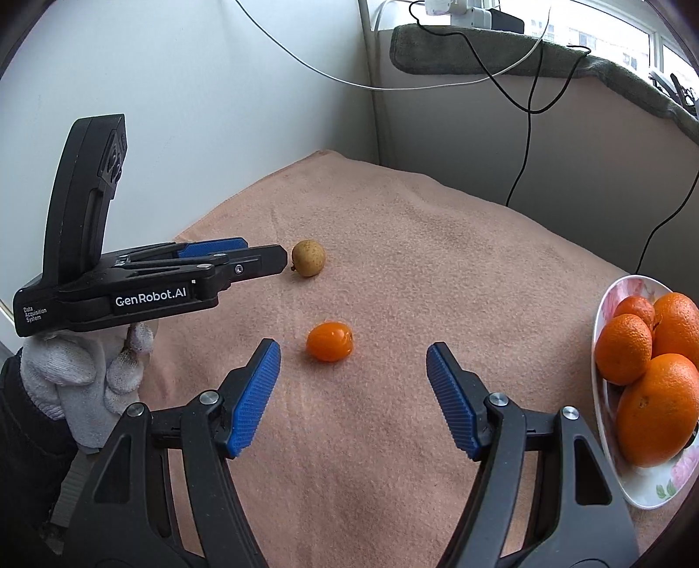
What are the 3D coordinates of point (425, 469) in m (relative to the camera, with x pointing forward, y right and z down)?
(0.109, 0.039, 0.100)

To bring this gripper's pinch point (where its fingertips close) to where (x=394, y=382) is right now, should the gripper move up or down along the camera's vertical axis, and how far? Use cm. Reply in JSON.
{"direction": "down", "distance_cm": 2.5}

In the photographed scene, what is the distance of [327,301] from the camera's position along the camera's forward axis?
0.19 metres

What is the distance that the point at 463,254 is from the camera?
0.663ft

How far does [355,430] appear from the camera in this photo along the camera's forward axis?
13.0cm

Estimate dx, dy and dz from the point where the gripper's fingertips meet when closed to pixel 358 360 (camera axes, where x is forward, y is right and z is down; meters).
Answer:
(0.030, 0.003, 0.015)

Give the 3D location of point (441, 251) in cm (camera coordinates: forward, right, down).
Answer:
(21.0, 7.3, -2.0)

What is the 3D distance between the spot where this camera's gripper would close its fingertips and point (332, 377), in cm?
3.7

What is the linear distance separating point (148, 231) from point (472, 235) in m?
0.33

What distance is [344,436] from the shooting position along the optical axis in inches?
5.03

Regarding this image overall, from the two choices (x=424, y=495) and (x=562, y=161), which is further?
(x=562, y=161)

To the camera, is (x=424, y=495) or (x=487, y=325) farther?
(x=487, y=325)

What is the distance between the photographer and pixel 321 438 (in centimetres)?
12.8

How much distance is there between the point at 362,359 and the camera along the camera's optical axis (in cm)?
16.0

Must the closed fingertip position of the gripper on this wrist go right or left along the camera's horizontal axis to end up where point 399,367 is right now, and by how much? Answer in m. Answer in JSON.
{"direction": "right", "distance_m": 0.028}

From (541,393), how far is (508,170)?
0.32 m

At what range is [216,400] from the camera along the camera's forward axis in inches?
2.77

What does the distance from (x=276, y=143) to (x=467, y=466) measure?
385mm

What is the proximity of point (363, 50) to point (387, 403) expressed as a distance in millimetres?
488

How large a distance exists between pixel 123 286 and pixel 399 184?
27.0 cm

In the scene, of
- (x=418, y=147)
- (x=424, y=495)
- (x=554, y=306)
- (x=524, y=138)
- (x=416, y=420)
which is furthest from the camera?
(x=418, y=147)

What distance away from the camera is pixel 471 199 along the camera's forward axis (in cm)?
25.0

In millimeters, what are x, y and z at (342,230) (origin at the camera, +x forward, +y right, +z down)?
(243, -8, -42)

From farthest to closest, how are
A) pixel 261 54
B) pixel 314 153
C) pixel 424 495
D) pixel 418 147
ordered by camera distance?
pixel 418 147 > pixel 314 153 > pixel 261 54 > pixel 424 495

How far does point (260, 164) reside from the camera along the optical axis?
0.32 m

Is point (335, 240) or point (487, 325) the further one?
point (335, 240)
